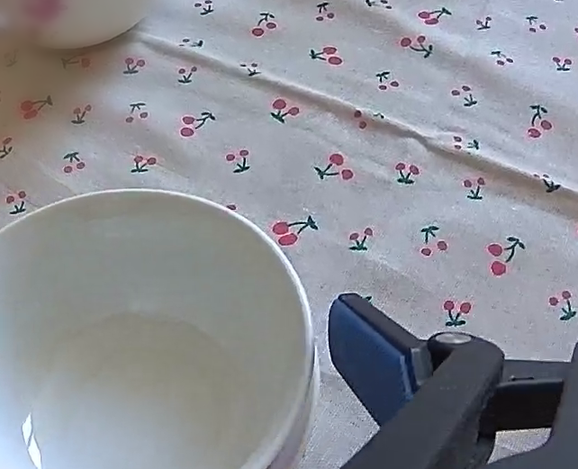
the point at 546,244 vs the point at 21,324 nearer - The point at 21,324
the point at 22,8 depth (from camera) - 0.291 meters
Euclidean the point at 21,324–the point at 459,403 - 0.127 meters
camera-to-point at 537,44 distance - 0.321 meters
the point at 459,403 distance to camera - 0.082 meters
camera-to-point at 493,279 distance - 0.252 meters
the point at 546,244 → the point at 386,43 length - 0.133 meters
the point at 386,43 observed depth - 0.327 meters
